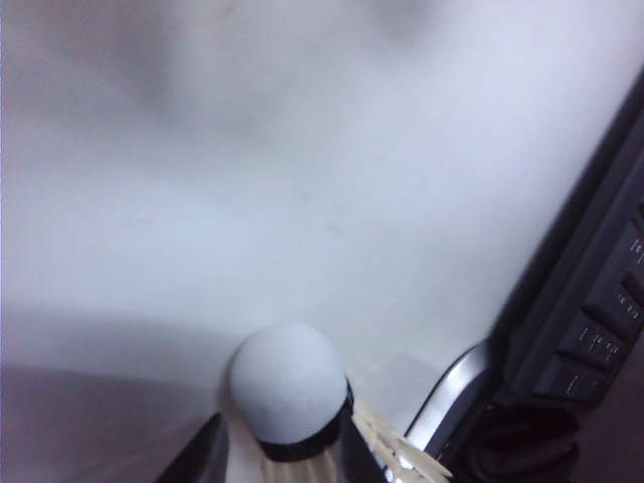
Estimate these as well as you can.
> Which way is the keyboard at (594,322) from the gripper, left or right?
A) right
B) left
A)
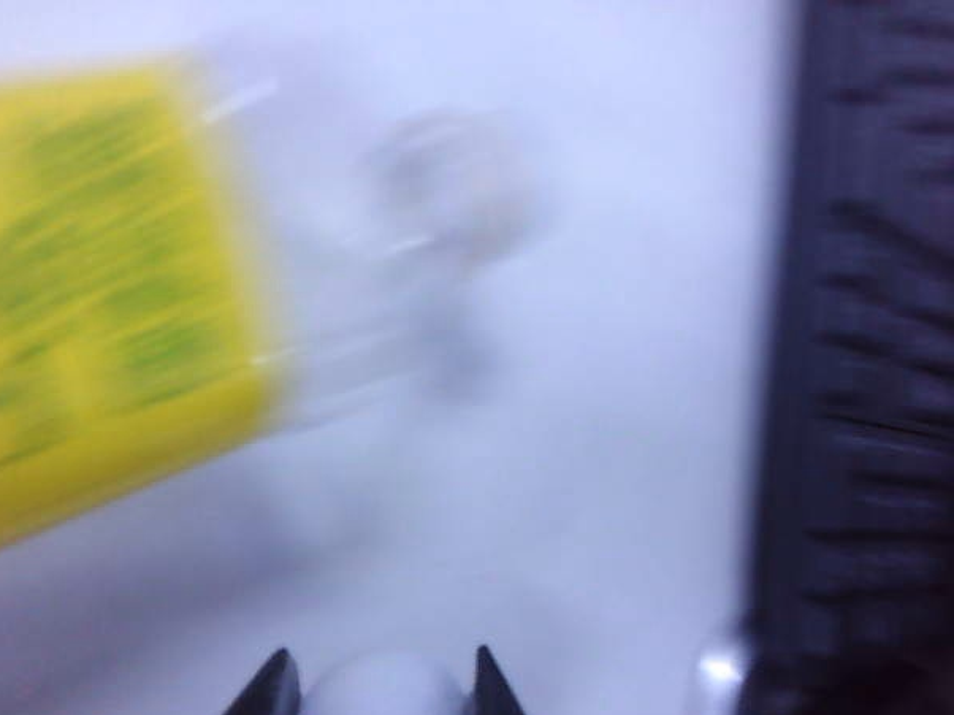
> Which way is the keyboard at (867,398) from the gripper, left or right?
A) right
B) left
A)
